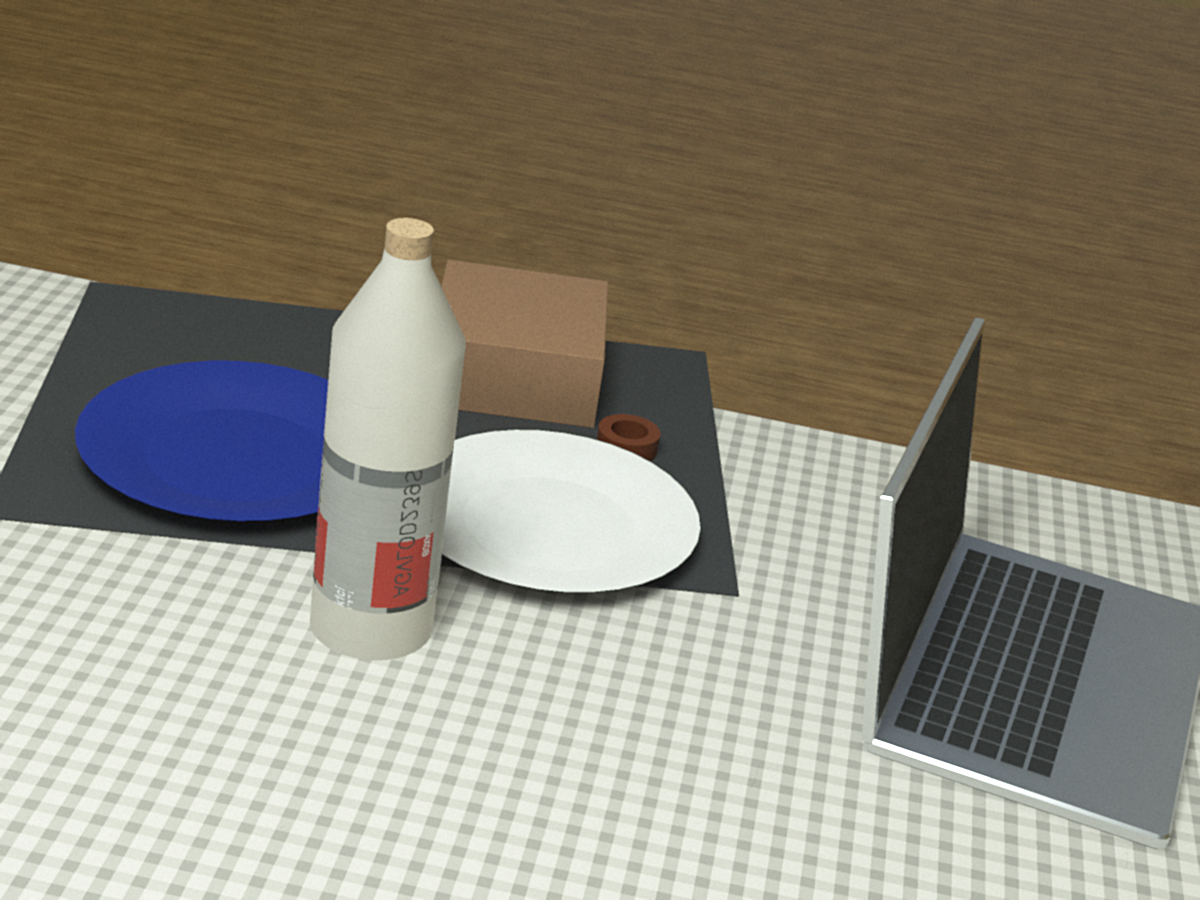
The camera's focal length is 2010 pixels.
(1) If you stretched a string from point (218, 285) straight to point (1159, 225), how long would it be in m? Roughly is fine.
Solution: 2.0m
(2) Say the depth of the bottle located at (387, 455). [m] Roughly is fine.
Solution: 1.3m
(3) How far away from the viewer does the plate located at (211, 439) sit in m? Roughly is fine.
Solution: 1.6m
